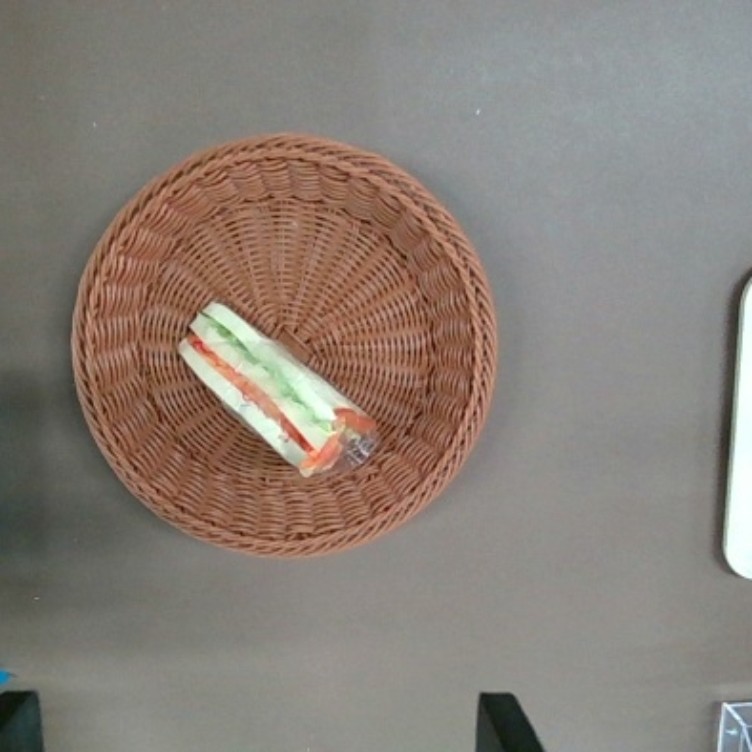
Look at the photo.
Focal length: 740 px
Q: For my lab report, what is the width of the round reddish-brown wicker basket @ (296,229), in mm?
A: Around 290mm.
Q: From where this photo was taken, how far away is the round reddish-brown wicker basket @ (296,229), in mm?
A: Around 526mm.
